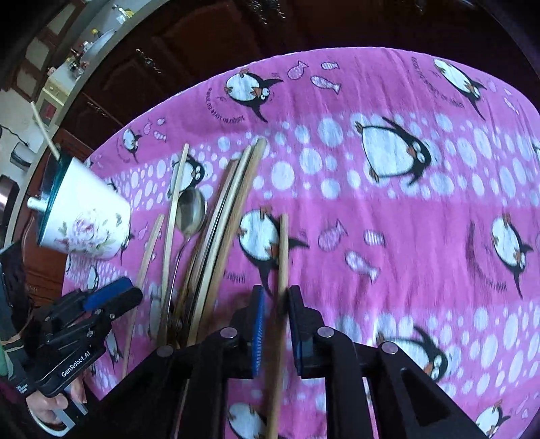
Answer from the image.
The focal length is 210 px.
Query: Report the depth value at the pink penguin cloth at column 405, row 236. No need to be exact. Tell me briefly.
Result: Around 11cm.
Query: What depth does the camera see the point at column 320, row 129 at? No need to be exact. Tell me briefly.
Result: Somewhere near 14cm.
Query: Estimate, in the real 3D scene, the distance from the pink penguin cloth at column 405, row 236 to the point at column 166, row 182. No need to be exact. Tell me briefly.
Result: ~23cm
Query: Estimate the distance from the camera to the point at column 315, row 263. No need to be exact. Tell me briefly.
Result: The point at column 315, row 263 sits about 13cm away.
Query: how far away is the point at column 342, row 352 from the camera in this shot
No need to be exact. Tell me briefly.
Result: Estimated at 7cm.
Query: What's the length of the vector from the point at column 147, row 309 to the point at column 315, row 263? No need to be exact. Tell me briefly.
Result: It's about 16cm.
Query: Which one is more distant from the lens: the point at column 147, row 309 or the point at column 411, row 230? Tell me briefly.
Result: That would be the point at column 147, row 309.
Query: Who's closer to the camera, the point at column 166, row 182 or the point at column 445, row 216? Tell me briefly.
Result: The point at column 445, row 216 sits closer.
